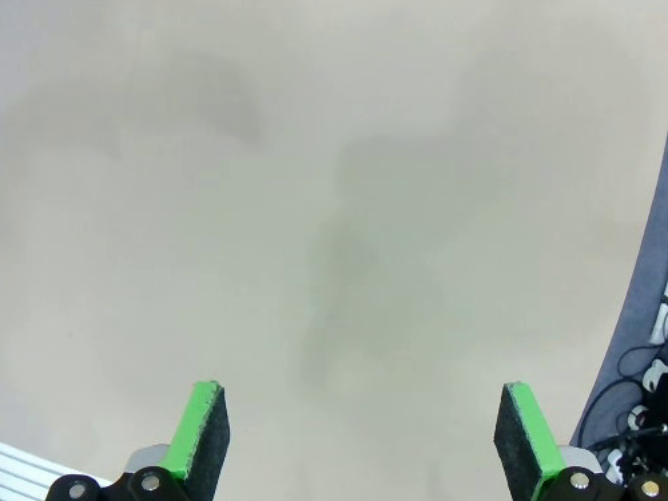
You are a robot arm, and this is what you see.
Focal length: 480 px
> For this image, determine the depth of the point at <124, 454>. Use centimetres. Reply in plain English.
I'd say 33.0 centimetres.
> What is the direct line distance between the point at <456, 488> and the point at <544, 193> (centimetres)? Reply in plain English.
It comes to 24.4 centimetres.
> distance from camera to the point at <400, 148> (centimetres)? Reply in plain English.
It's roughly 30.3 centimetres from the lens.
